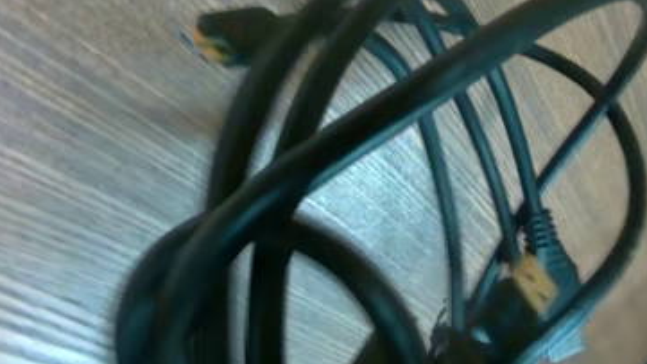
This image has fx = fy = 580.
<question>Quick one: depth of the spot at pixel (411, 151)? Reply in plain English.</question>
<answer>In this image, the depth of the spot at pixel (411, 151) is roughly 241 millimeters.</answer>
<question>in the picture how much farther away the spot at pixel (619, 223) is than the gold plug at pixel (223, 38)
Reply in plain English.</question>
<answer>The spot at pixel (619, 223) sits deeper in the scene than the gold plug at pixel (223, 38), by 192 millimeters.</answer>
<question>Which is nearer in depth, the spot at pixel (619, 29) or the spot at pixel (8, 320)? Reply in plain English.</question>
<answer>Comparing the spot at pixel (619, 29) with the spot at pixel (8, 320), the nearer to the camera is the spot at pixel (8, 320).</answer>
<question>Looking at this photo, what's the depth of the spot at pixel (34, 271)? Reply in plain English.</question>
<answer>The distance from the camera to the spot at pixel (34, 271) is 193 millimeters.</answer>
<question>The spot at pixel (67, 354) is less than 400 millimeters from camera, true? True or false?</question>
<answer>true</answer>
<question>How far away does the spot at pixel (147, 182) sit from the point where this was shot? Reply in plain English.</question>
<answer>The spot at pixel (147, 182) is at a depth of 194 millimeters.</answer>
